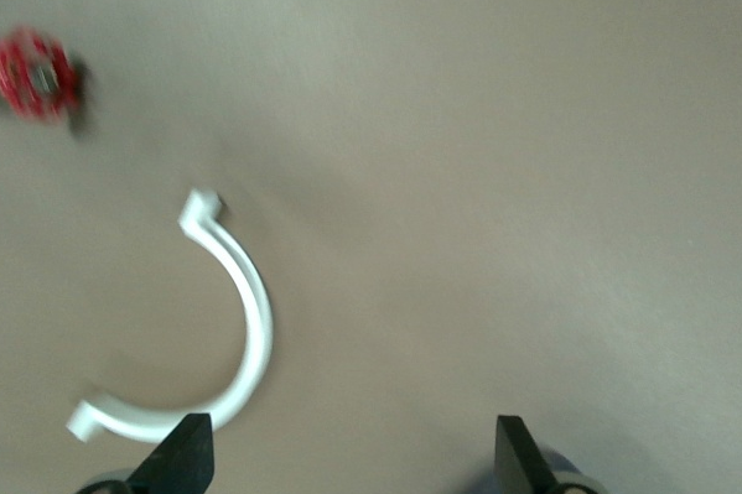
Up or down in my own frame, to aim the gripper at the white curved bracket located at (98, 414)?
Down.

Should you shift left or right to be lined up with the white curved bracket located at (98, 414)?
Left.

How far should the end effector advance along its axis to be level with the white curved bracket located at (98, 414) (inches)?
6.5 inches.

